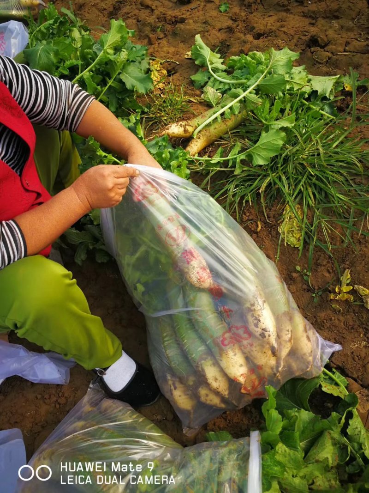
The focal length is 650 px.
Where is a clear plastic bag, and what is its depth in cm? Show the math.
Position in the image: (206, 300)
Edge pixels: (131, 179), (265, 394)
Span in the image = sqrt((265 - 131)**2 + (394 - 179)**2) = 253 px
Physical span ~ 53.1 cm
Depth = focal length * physical span / span in the image = 650 * 53.1 / 253 = 136.4 cm
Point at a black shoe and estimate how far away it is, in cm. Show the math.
Position in the image: (135, 388)
Edge pixels: (100, 385), (159, 389)
Span in the image = sqrt((159 - 100)**2 + (389 - 385)**2) = 59 px
Physical span ~ 13.5 cm
Depth = focal length * physical span / span in the image = 650 * 13.5 / 59 = 148.7 cm
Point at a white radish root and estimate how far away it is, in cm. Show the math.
Position in the image: (214, 132)
Edge pixels: (186, 150), (246, 112)
Span in the image = sqrt((246 - 186)**2 + (150 - 112)**2) = 71 px
Physical span ~ 19.5 cm
Depth = focal length * physical span / span in the image = 650 * 19.5 / 71 = 178.5 cm
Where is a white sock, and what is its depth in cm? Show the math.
Position in the image: (120, 373)
Edge pixels: (110, 388), (130, 357)
Span in the image = sqrt((130 - 110)**2 + (388 - 357)**2) = 37 px
Physical span ~ 8.3 cm
Depth = focal length * physical span / span in the image = 650 * 8.3 / 37 = 145.8 cm
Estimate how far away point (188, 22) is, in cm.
217.8
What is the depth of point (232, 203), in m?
1.74
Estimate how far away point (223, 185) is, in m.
1.78
